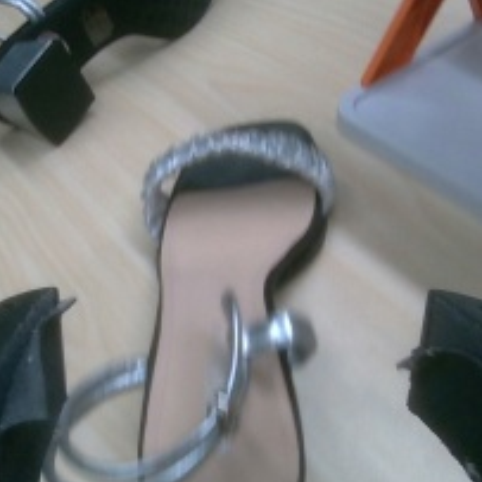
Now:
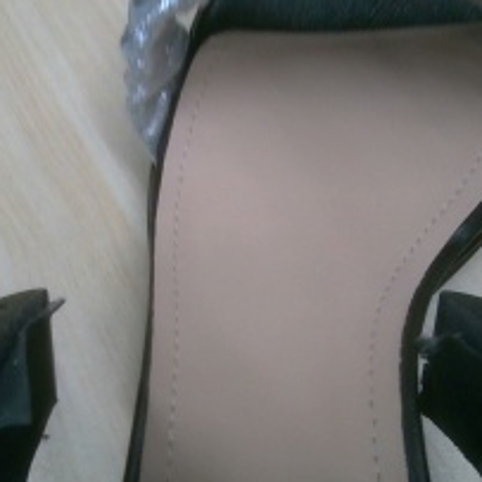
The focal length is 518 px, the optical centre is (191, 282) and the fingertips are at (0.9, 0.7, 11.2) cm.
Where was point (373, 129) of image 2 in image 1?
[256, 222]
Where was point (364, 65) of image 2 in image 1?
[249, 199]
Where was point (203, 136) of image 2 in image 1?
[179, 232]
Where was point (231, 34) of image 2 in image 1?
[187, 192]
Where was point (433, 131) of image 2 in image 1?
[281, 220]
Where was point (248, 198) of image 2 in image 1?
[202, 252]
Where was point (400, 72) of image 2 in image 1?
[264, 200]
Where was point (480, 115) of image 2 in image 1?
[296, 209]
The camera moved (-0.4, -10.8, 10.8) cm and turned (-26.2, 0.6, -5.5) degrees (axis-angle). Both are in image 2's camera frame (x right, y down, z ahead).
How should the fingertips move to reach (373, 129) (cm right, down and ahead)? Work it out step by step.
In image 1: (256, 222)
Lens distortion: small
With the camera's turn undone = (256, 222) rotated by (26.2, -0.6, 5.5) degrees = (281, -43)
Disparity in y = -43 - 129 = -172 px
Pixels from centre = -43 - 282 = -325 px
Depth = (focal length * move down - pixels from centre * move ahead) / disparity = (518 * (-10.8) - (-325) * 10.8) / (-172) = (-5594.4 - (-3510)) / (-172) = -2084.4 / (-172) = 12.1 cm
Right of the camera = (x - centre x) * depth / focal length = (373 - 191) * 12.1 / 518 = 4.3 cm
Down from the camera = (y - centre y) * depth / focal length = (129 - 282) * 12.1 / 518 = -3.6 cm
From the fingertips = (right, down, depth) - fingertips = (4.3, -3.6, 12.1) - (0.9, 0.7, 11.2) = (3.4, -4.3, 0.9) cm
Would closing now pinch that exact spot? no
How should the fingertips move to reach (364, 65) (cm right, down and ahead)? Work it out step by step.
In image 1: (249, 199)
Lens distortion: small
With the camera's turn undone = (249, 199) rotated by (26.2, -0.6, 5.5) degrees = (277, -76)
Disparity in y = -76 - 65 = -141 px
Pixels from centre = -76 - 282 = -358 px
Depth = (focal length * move down - pixels from centre * move ahead) / disparity = (518 * (-10.8) - (-358) * 10.8) / (-141) = (-5594.4 - (-3866.4)) / (-141) = -1728 / (-141) = 12.3 cm
Right of the camera = (x - centre x) * depth / focal length = (364 - 191) * 12.3 / 518 = 4.1 cm
Down from the camera = (y - centre y) * depth / focal length = (65 - 282) * 12.3 / 518 = -5.2 cm
From the fingertips = (right, down, depth) - fingertips = (4.1, -5.2, 12.3) - (0.9, 0.7, 11.2) = (3.2, -5.9, 1.1) cm
Would closing now pinch that exact spot? no
